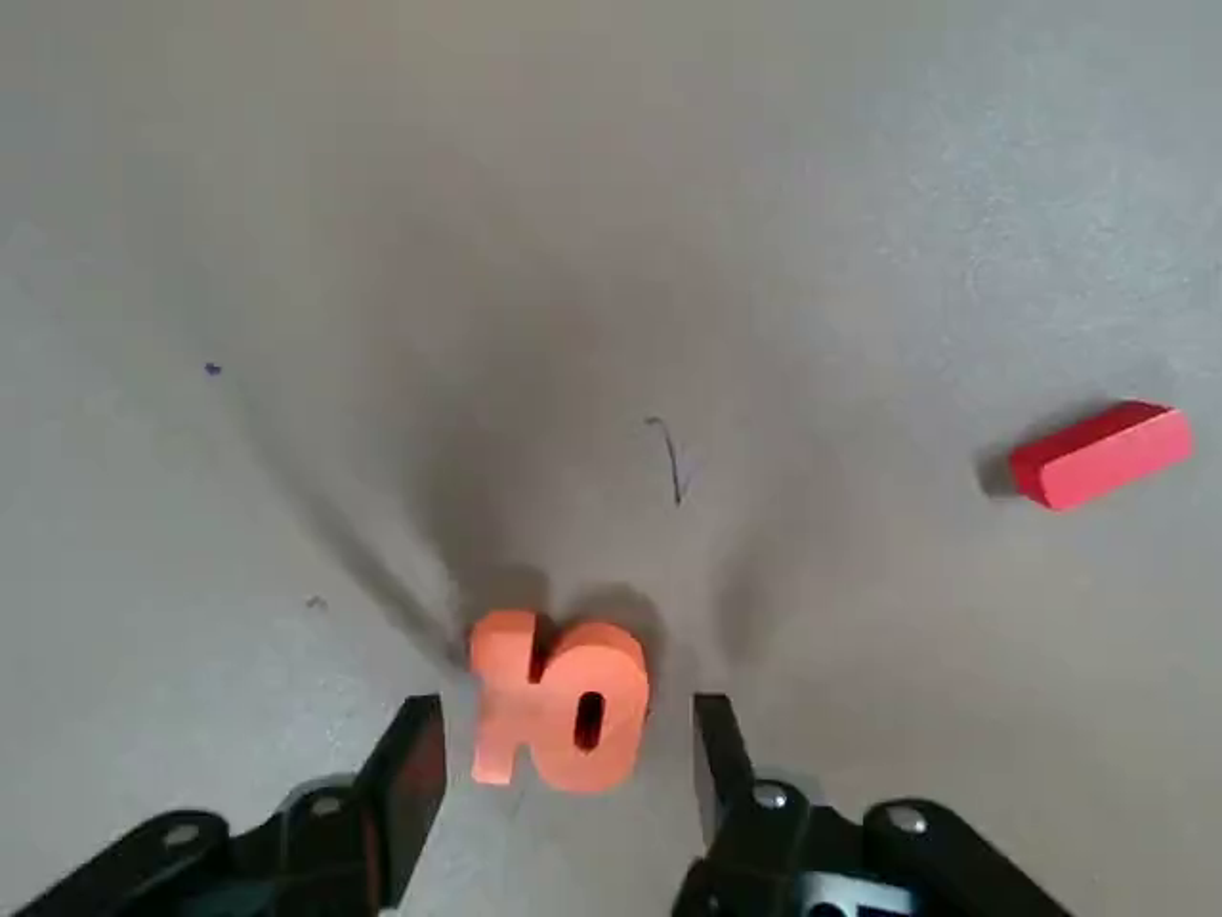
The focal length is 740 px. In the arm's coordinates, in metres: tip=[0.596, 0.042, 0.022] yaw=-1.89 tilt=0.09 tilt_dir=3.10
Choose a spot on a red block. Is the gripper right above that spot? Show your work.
Red block: pixel (1066, 469)
Going straight down, the gripper lands at: (573, 708)
Error right in the image ≈ 0.104 m
Error up in the image ≈ 0.050 m
Image right, in the arm's axes = (cos(yaw), sin(yaw)) = (cos(-1.89), sin(-1.89)) = (-0.314, -0.949)
Image up, in the arm's axes = (-sin(yaw), cos(yaw)) = (0.949, -0.314)
Move = error right × image right + error up × image up = 0.104 × (-0.314, -0.949) + 0.050 × (0.949, -0.314) = (0.015, -0.114) m
Target = tip + move = (0.596, 0.042) + (0.015, -0.114) = (0.611, -0.072) m
Length of the move = √(0.015² + (-0.114)²) = 0.115 m
Lined up (within 0.02 m)? 0.115 ≥ 0.02, so no
